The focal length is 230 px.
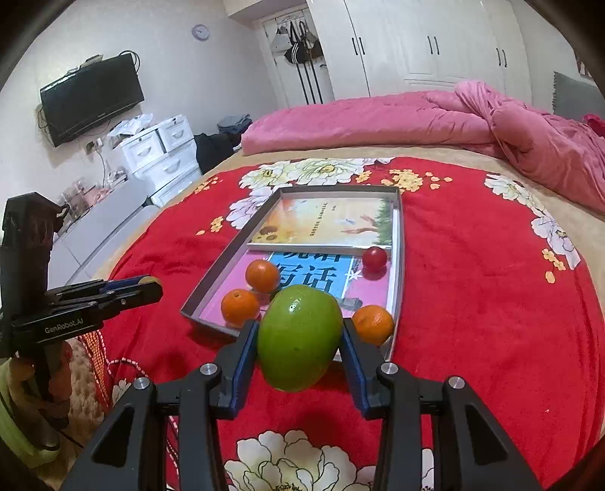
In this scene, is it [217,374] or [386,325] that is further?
[386,325]

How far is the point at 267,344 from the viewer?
94 mm

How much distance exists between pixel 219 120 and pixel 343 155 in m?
2.074

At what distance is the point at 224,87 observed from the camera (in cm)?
190.1

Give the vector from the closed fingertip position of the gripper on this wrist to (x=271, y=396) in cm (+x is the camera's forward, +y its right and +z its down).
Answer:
(5.5, -2.7, 8.3)

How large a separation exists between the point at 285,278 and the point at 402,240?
14.8cm

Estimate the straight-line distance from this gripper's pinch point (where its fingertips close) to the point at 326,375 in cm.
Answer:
9.0

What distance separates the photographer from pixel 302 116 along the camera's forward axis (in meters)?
0.748

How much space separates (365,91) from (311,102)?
1.071m

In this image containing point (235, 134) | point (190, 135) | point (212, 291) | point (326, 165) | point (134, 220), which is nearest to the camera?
point (212, 291)

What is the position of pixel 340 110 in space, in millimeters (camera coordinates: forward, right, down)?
(708, 147, -569)

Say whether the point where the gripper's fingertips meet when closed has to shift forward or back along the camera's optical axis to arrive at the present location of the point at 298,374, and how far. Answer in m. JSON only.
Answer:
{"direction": "back", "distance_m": 0.040}

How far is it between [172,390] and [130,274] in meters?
0.413

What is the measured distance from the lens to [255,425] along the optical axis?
165 mm

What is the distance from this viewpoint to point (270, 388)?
190mm

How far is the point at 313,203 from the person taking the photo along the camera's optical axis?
395 millimetres

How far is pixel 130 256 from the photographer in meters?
0.431

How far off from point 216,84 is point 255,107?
2.355 feet

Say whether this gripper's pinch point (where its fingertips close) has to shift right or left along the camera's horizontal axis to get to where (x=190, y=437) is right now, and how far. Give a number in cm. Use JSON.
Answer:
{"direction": "left", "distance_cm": 3.0}

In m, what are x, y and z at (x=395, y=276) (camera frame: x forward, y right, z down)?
(0.248, 0.108, 0.014)

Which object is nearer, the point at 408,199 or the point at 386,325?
the point at 386,325

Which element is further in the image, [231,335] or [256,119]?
[256,119]

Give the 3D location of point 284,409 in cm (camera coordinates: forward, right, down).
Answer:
(17.3, -1.3, 12.6)

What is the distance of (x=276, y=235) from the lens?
0.341 metres

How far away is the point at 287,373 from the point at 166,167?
1.595 metres

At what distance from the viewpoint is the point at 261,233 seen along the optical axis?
353 mm

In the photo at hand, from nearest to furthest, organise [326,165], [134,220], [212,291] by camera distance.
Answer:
[212,291] < [326,165] < [134,220]
